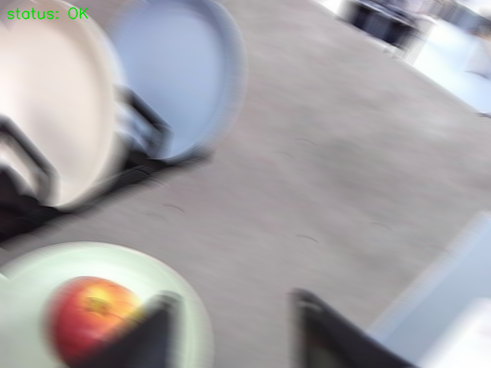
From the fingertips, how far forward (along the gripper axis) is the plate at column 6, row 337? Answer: Around 23.5 cm.
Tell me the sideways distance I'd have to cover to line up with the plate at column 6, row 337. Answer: Left by 19.7 cm.
